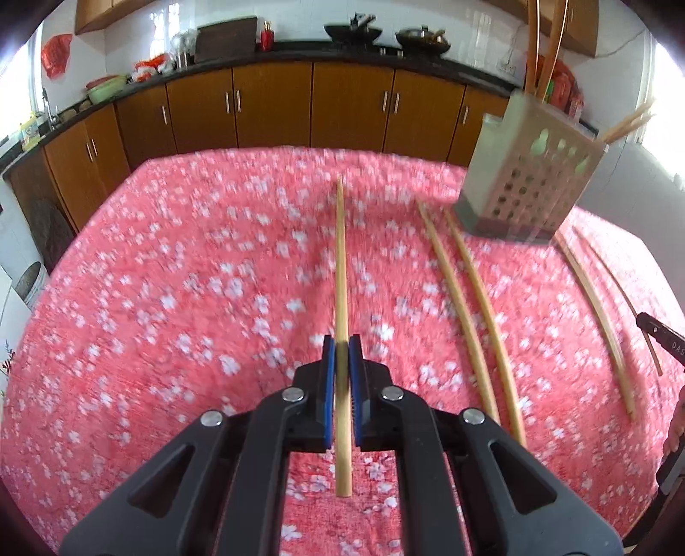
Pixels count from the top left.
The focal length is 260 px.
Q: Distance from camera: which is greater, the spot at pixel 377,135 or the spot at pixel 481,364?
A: the spot at pixel 377,135
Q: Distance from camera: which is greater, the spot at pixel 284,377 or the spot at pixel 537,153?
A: the spot at pixel 537,153
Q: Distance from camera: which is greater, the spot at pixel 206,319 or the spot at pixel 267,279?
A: the spot at pixel 267,279
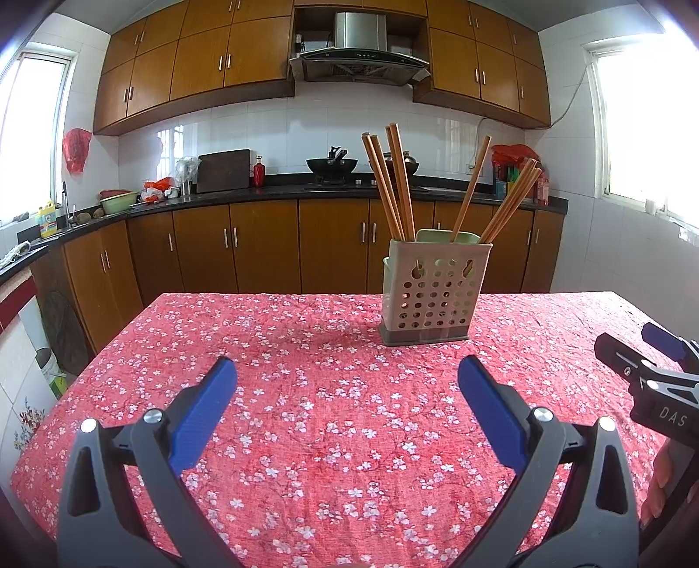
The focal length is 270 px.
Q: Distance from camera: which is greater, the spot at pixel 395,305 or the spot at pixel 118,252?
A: the spot at pixel 118,252
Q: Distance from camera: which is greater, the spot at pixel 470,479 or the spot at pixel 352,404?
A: the spot at pixel 352,404
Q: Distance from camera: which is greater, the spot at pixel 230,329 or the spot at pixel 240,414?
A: the spot at pixel 230,329
